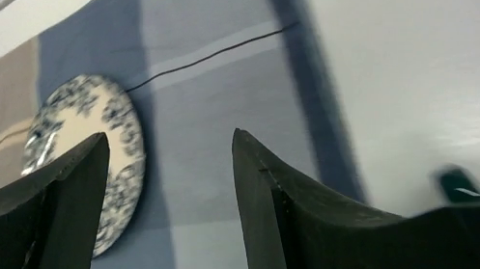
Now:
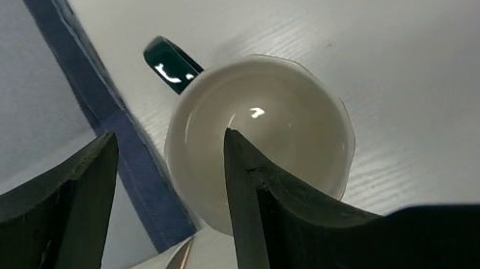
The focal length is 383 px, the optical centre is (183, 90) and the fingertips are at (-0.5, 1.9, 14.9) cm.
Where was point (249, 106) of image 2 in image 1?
out of view
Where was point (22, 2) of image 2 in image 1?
[285, 64]
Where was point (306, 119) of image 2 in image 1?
out of view
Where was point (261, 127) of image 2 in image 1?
out of view
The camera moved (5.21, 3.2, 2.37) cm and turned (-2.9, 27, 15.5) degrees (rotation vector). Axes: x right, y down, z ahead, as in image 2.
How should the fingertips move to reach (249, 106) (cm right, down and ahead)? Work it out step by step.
In image 1: out of view, so can't triangulate
Depth ≈ 17.7 cm
Right of the camera = (x - centre x) * depth / focal length = (249 - 183) * 17.7 / 383 = 3.1 cm
Down from the camera = (y - centre y) * depth / focal length = (106 - 90) * 17.7 / 383 = 0.7 cm
Offset = (right, down, depth) - fingertips = (3.1, 0.7, 17.7) - (-0.5, 1.9, 14.9) = (3.6, -1.2, 2.8) cm
Between the fingers? no
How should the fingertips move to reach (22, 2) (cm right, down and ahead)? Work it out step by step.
In image 1: (285, 64)
Lens distortion: small
Corrected for the turn = (285, 64) rotated by (2.9, -27, -15.5) degrees = (90, 43)
Parallax in x = 90 - 22 = 68 px
Pixels from centre = 90 - 183 = -93 px
Depth = (focal length * move right - pixels from centre * move ahead) / parallax = (383 * 5.21 - (-93) * 2.37) / 68 = (1995.43 - (-220.41)) / 68 = 2215.84 / 68 = 32.6 cm
Right of the camera = (x - centre x) * depth / focal length = (22 - 183) * 32.6 / 383 = -13.7 cm
Down from the camera = (y - centre y) * depth / focal length = (2 - 90) * 32.6 / 383 = -7.5 cm
Offset = (right, down, depth) - fingertips = (-13.7, -7.5, 32.6) - (-0.5, 1.9, 14.9) = (-13.2, -9.4, 17.7) cm
Between the fingers? no
